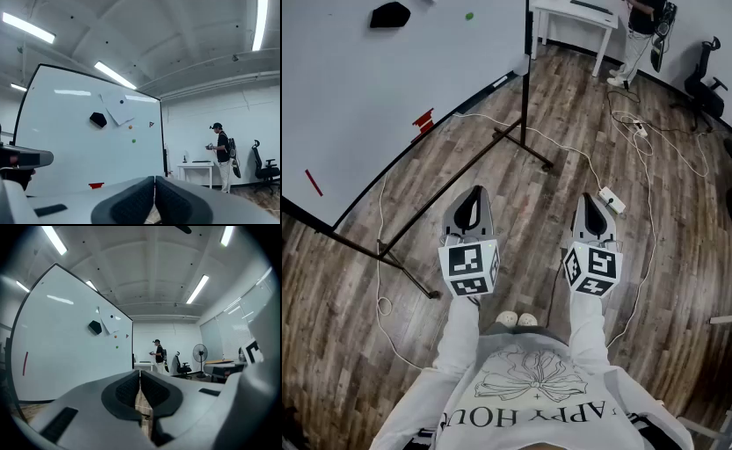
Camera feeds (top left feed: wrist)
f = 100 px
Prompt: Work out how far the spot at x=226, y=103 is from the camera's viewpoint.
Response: Close to 2242 mm.

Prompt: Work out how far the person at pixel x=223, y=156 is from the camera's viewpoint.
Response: Close to 1489 mm.

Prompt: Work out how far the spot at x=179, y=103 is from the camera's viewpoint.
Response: Close to 3239 mm.

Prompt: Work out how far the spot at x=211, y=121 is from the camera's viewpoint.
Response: Close to 2388 mm.

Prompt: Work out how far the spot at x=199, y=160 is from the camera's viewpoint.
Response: Close to 2256 mm.

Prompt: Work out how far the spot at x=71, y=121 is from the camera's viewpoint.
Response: Close to 610 mm.

